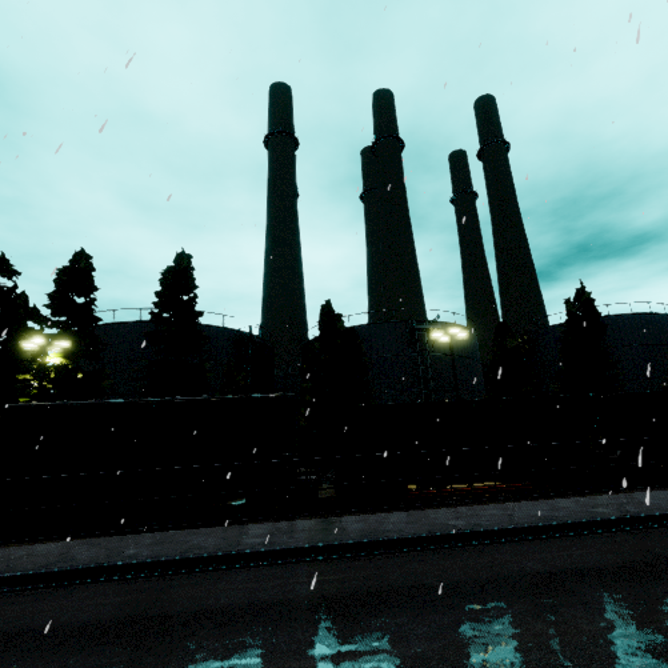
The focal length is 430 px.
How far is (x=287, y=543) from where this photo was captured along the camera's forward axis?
1122 cm

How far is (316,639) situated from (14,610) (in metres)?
6.24

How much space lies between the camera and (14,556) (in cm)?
1261

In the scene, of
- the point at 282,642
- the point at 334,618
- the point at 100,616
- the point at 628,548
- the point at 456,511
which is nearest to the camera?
the point at 282,642

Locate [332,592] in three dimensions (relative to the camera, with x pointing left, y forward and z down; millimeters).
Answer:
(-2, 7613, 4611)

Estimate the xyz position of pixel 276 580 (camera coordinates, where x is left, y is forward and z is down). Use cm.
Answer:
(113, 870, 499)

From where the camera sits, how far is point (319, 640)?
5607mm

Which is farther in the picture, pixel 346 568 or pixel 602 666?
pixel 346 568

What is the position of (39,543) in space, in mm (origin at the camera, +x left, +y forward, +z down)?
(10351, 15684, 7412)

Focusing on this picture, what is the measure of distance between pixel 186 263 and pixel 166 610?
2570 centimetres

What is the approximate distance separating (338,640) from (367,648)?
0.48 metres

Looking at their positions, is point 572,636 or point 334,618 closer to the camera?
point 572,636

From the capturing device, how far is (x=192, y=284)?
99.4ft

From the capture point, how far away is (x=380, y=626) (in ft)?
19.4

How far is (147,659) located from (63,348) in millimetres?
25914

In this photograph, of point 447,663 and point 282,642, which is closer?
point 447,663

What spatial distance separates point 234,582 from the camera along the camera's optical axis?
8.85 m

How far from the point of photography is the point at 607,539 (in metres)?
10.1

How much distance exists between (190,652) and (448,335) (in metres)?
24.8

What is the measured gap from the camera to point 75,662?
5601mm

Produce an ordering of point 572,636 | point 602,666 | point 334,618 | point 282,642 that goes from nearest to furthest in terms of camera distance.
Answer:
point 602,666
point 572,636
point 282,642
point 334,618

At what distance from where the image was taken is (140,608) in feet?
24.9

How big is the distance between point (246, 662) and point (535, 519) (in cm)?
992
